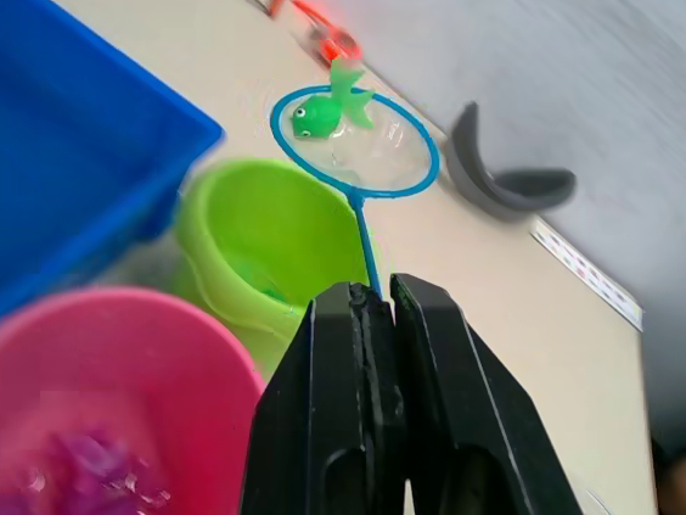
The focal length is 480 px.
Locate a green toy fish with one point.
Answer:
(327, 106)

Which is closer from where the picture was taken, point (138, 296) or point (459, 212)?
point (138, 296)

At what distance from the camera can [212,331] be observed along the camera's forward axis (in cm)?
21.5

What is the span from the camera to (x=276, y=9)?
0.64m

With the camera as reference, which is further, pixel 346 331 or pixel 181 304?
pixel 181 304

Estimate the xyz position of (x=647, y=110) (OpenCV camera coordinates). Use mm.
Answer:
(406, -196, 620)

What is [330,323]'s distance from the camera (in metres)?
0.07

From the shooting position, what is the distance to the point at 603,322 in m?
0.63

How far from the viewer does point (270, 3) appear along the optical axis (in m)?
0.65

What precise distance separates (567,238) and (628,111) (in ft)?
0.63

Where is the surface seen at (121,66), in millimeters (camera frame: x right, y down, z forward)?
(-145, -125, 311)

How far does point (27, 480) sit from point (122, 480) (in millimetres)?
38

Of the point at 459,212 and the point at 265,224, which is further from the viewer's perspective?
the point at 459,212

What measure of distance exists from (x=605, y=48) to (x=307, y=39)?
1.269 ft

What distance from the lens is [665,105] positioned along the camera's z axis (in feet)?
2.00

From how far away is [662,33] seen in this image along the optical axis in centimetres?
57.0

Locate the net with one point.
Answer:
(356, 149)

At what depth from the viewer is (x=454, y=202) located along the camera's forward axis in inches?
23.36

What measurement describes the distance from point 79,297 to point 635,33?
67.6 cm
